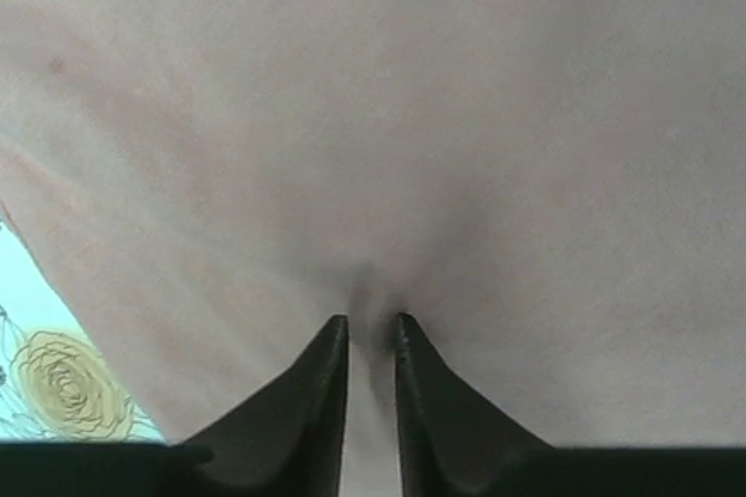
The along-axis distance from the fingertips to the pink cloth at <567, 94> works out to 22 mm.
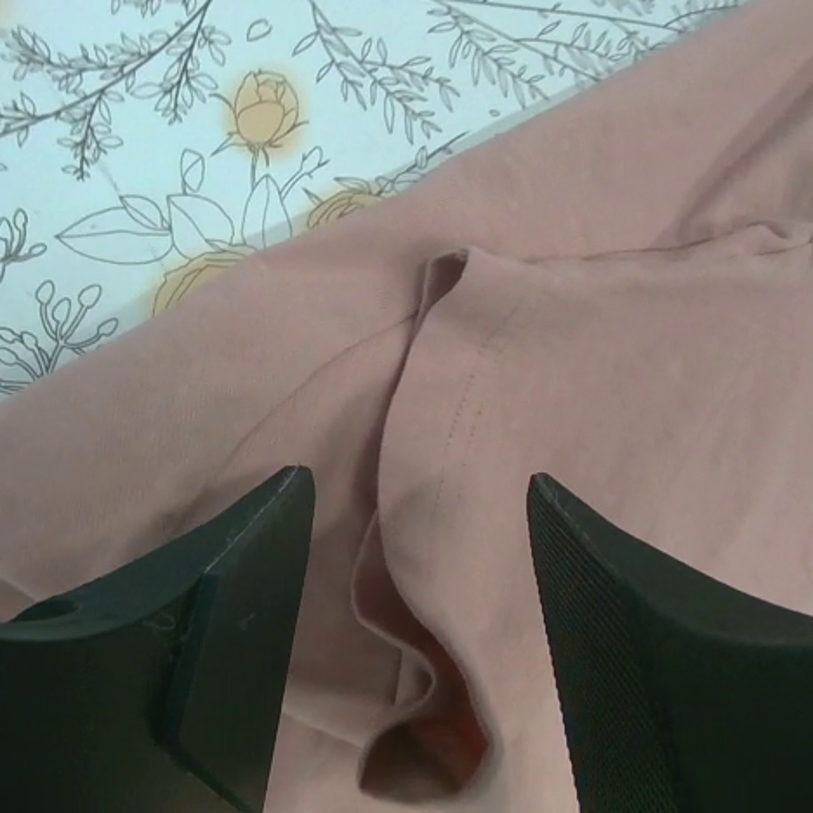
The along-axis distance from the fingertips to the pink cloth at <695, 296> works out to 75 mm.
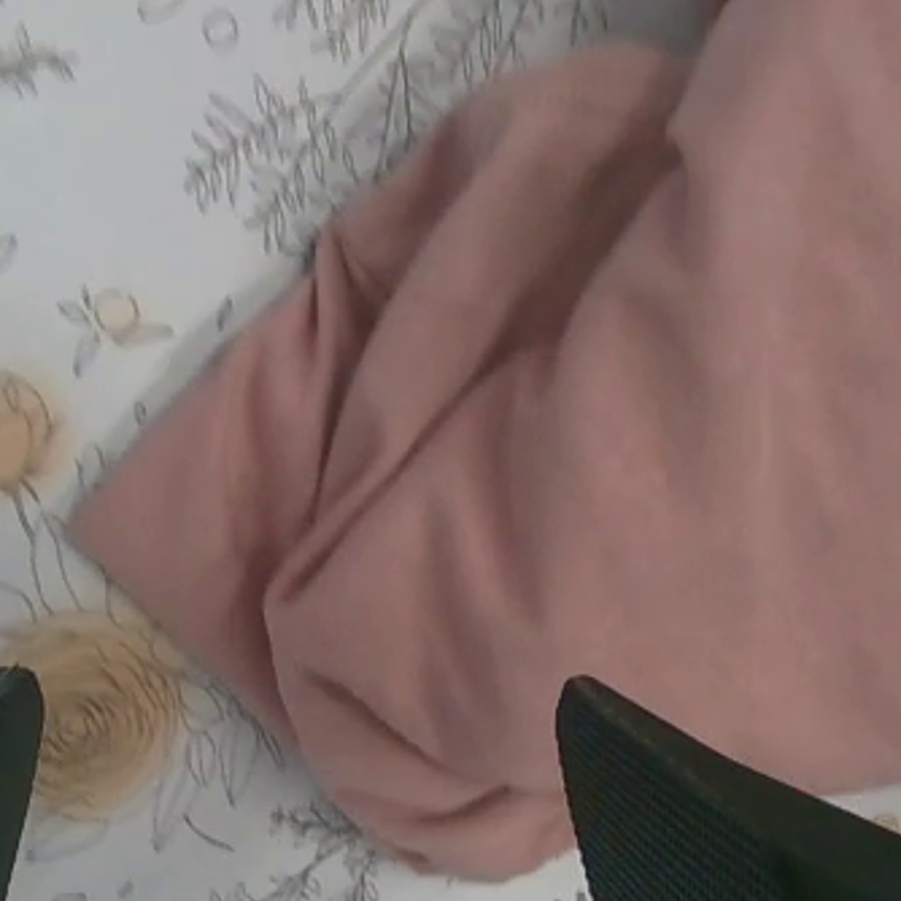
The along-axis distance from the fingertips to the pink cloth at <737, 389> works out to 39 mm.
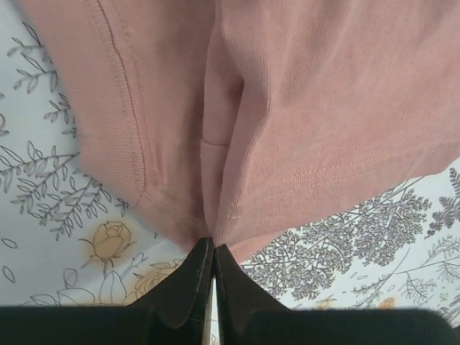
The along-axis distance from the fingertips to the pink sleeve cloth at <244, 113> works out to 25 mm.
